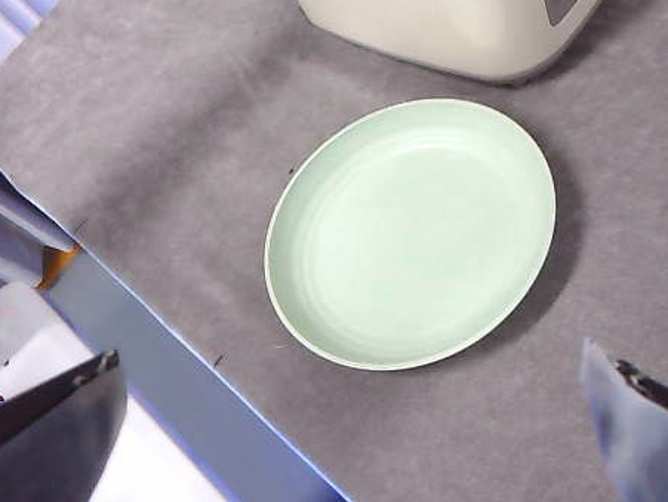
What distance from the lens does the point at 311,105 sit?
1.829 ft

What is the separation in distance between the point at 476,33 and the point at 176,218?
0.930 feet

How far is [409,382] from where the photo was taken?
40.4 cm

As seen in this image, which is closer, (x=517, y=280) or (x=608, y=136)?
(x=517, y=280)

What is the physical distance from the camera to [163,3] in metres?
0.73

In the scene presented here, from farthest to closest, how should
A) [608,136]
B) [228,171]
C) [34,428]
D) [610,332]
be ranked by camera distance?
[228,171] > [608,136] > [610,332] > [34,428]

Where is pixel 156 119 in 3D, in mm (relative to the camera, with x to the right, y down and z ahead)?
(-168, -125, 637)

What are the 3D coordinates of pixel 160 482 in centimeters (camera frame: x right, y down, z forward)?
(-11.6, 15.5, 45.7)

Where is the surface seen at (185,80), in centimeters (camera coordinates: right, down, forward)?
(-14.2, -16.4, 64.6)

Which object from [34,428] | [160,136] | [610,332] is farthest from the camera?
[160,136]

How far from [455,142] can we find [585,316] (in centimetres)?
15.3

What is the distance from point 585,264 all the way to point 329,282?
16.8cm

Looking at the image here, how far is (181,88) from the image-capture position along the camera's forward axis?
25.38 inches

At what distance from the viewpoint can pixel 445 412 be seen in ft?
1.26

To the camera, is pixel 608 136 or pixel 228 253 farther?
pixel 228 253

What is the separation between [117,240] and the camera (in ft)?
1.89

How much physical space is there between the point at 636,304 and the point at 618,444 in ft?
0.91

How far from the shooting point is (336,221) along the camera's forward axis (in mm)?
481

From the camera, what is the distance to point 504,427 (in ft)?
1.20

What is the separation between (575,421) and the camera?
351 mm

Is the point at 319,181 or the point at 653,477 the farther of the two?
the point at 319,181

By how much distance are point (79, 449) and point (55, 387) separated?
11 mm

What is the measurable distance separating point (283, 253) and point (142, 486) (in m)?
0.18
